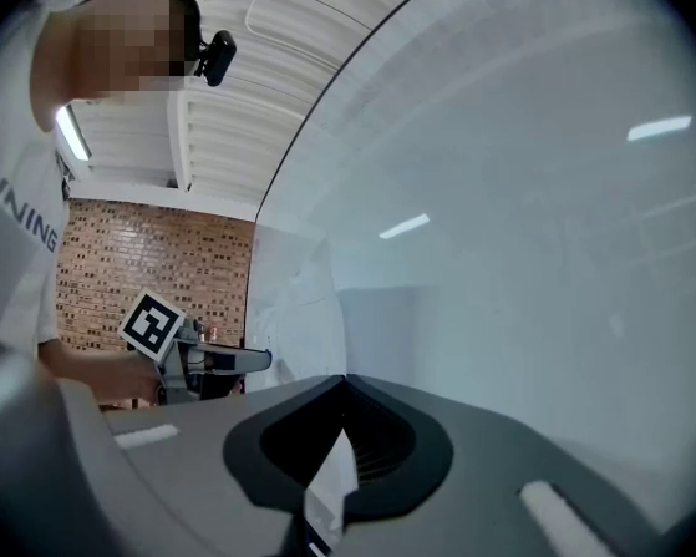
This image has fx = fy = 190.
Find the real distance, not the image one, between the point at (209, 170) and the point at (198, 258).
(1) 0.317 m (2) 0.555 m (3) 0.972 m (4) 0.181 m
(3)
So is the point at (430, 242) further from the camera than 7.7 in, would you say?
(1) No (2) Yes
(1)
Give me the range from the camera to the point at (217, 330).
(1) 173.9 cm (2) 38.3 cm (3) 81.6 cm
(1)
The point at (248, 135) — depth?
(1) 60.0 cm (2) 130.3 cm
(2)
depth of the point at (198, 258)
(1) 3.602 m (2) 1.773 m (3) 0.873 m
(2)
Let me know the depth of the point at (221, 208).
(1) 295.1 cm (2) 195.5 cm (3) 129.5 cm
(2)
